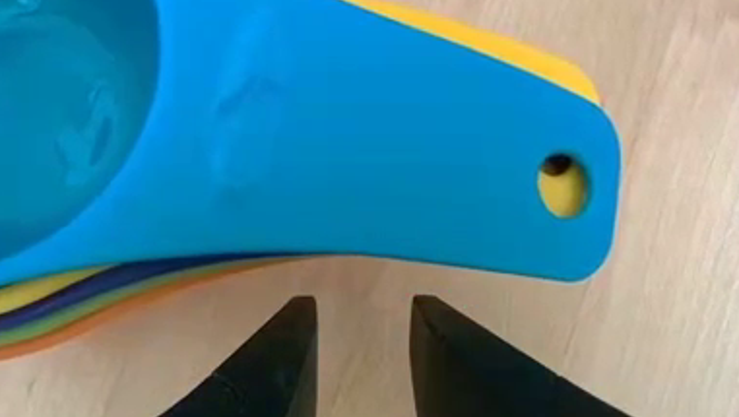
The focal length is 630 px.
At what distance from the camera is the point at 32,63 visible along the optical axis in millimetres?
100

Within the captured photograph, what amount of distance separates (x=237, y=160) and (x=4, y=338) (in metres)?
0.04

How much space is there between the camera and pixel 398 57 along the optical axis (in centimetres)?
9.3

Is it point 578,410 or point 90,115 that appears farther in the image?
point 90,115

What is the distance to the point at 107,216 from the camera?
80 millimetres

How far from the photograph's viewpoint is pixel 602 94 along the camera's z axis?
6.52 inches

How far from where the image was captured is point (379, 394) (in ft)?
0.48

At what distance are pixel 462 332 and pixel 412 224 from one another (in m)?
0.02

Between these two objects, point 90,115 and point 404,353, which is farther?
point 404,353

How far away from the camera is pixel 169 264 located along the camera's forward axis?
0.284 ft

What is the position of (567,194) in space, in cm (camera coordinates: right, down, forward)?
(3.1, -0.2, 10.5)

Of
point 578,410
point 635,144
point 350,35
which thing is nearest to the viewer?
point 578,410

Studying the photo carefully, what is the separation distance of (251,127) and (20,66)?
0.05m

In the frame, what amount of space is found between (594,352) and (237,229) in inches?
4.17

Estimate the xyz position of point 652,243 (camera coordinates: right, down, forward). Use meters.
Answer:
(0.069, 0.009, 0.162)

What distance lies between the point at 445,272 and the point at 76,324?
0.09m

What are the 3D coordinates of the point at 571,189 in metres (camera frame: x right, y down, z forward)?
(0.032, -0.003, 0.105)

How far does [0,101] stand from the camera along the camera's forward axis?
9.8 centimetres

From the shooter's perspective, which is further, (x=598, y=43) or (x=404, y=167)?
(x=598, y=43)

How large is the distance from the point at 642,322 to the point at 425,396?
0.279 feet

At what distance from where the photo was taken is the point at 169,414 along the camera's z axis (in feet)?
0.21

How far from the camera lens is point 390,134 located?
92mm

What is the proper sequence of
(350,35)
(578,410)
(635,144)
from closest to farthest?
(578,410) → (350,35) → (635,144)
